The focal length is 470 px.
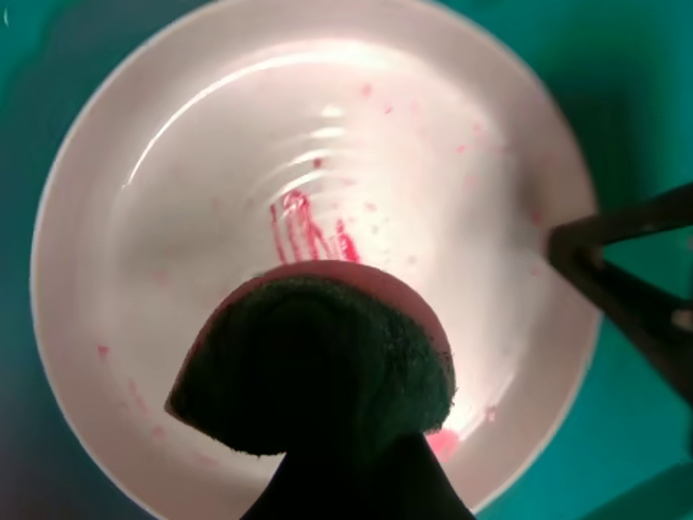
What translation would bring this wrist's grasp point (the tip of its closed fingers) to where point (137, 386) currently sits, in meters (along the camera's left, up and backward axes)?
(0.073, -0.009, -0.067)

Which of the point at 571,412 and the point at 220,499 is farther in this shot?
the point at 571,412

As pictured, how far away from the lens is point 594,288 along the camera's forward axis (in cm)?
16.3

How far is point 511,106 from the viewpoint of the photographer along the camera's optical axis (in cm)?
18.5

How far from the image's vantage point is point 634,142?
0.201 meters

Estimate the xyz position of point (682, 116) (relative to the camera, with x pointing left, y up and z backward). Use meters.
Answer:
(-0.151, 0.065, -0.206)

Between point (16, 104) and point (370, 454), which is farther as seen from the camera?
point (16, 104)

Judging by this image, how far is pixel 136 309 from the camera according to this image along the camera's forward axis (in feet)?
0.529

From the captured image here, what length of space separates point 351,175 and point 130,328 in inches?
3.70

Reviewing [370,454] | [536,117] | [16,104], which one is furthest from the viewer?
[536,117]

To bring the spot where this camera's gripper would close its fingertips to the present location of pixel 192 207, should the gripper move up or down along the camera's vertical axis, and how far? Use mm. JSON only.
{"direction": "up", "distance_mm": 52}

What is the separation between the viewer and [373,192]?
0.175m

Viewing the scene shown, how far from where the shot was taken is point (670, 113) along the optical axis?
20.4 cm

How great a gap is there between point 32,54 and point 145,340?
0.327 feet

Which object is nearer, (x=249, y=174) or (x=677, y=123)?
(x=249, y=174)

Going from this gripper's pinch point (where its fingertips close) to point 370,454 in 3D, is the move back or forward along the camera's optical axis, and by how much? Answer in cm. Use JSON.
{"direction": "back", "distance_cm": 2.1}

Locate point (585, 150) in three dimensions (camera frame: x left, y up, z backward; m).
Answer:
(-0.101, 0.046, -0.196)

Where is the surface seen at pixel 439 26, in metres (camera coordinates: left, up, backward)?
(-0.035, 0.087, -0.174)

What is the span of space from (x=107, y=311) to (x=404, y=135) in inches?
4.82

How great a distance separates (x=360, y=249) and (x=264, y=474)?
90 mm

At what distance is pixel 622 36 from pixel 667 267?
10.4cm

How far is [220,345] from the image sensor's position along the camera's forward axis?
8.4cm

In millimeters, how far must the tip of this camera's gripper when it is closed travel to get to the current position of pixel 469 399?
104

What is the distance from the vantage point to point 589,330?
19.3 centimetres

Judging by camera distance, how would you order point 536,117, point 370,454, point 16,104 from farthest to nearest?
point 536,117
point 16,104
point 370,454

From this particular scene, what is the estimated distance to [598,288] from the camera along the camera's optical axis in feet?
0.528

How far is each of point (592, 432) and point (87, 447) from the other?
0.656 ft
